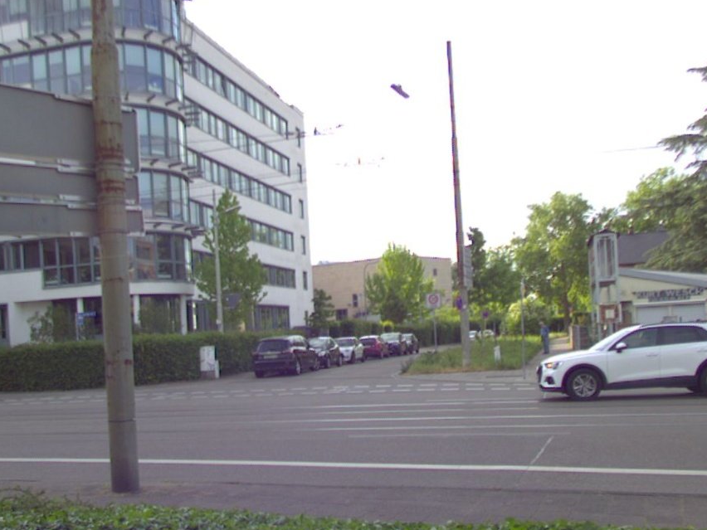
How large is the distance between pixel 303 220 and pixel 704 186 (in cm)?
3516

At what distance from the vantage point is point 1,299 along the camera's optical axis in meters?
41.5

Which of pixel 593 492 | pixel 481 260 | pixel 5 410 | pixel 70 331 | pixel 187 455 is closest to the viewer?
pixel 593 492

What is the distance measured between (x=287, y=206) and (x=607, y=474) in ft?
204

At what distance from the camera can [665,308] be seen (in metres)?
43.5

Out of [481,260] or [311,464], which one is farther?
[481,260]

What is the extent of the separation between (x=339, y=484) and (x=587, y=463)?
124 inches

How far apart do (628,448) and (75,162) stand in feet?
26.2

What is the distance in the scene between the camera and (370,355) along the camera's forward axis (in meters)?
50.4

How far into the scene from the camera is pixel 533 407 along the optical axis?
17.3 meters

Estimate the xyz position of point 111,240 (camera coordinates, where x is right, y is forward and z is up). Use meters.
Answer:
(-2.71, 9.12, 0.26)

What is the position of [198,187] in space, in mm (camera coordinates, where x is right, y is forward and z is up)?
(-9868, 52455, 4712)

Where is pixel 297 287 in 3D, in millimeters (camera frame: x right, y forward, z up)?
(-4891, 71255, -1875)

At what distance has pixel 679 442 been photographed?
11.7 metres

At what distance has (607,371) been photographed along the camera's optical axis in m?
17.9

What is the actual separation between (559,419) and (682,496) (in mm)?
7103

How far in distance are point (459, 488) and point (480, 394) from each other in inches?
511

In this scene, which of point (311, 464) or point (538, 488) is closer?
point (538, 488)

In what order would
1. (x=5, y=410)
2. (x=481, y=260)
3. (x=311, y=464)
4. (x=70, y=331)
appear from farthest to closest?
1. (x=481, y=260)
2. (x=70, y=331)
3. (x=5, y=410)
4. (x=311, y=464)

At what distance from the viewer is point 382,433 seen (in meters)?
14.1

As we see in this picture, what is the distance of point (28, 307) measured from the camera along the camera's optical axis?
4194cm

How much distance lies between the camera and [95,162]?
929cm

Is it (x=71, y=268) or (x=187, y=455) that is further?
(x=71, y=268)
